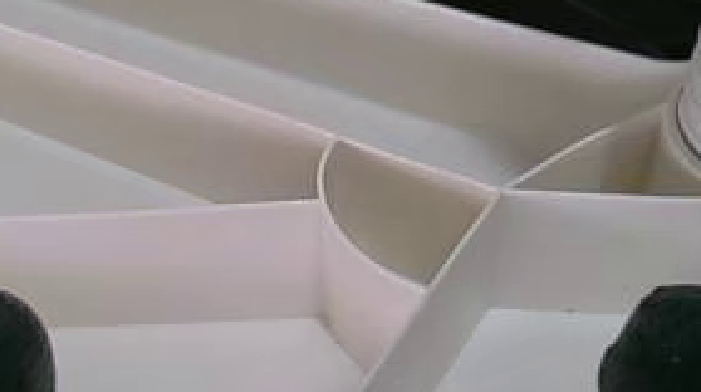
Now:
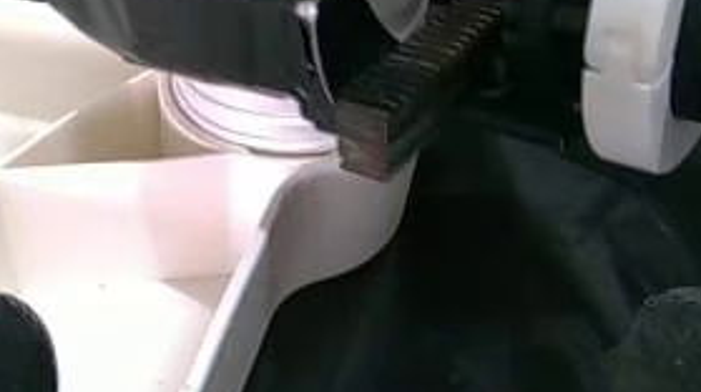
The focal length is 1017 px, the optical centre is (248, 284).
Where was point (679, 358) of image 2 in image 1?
on the gripper
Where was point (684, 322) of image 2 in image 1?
on the gripper
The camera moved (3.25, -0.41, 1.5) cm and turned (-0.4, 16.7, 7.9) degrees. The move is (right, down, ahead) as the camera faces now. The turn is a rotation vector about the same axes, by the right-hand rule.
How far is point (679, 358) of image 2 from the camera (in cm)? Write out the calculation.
Match in image 1: it moves with the camera, so can't triangulate
Depth by eye: about 8.9 cm
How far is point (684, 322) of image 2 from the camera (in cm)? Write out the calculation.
Match in image 1: it moves with the camera, so can't triangulate
Depth by eye: about 8.9 cm
